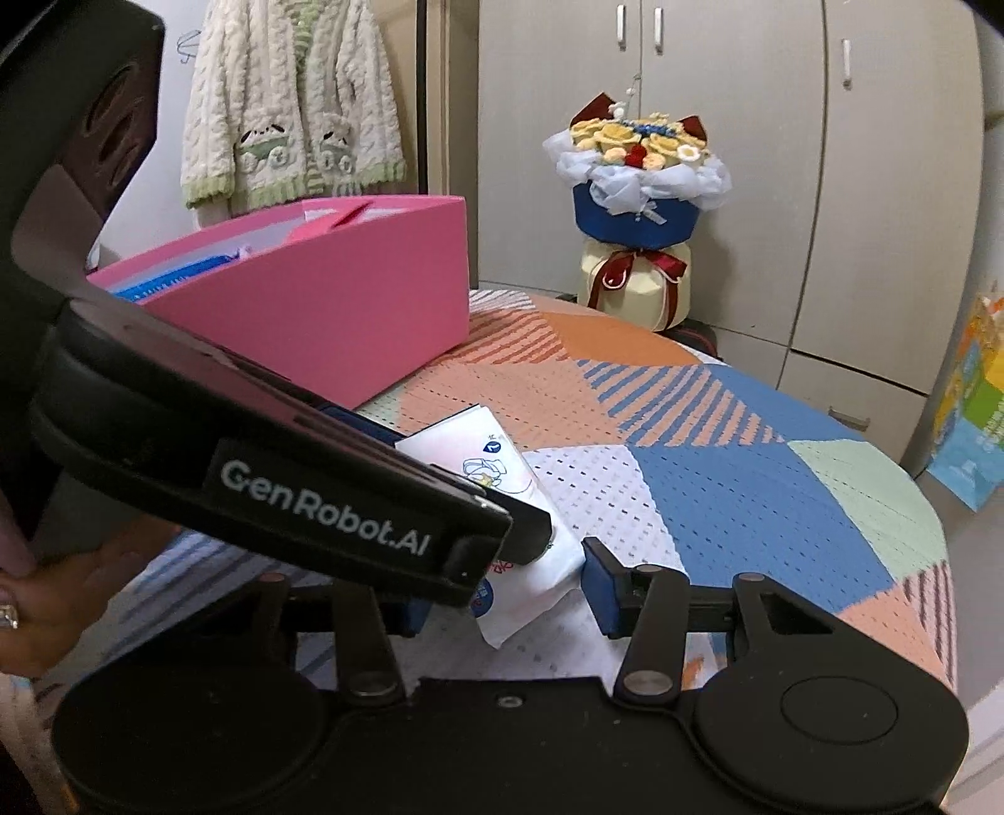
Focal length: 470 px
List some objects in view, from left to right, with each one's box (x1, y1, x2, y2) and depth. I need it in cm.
- pink box: [89, 196, 469, 409]; 23.9 cm
- white knit cardigan: [181, 0, 406, 214]; 74.8 cm
- flower bouquet: [544, 95, 732, 250]; 54.5 cm

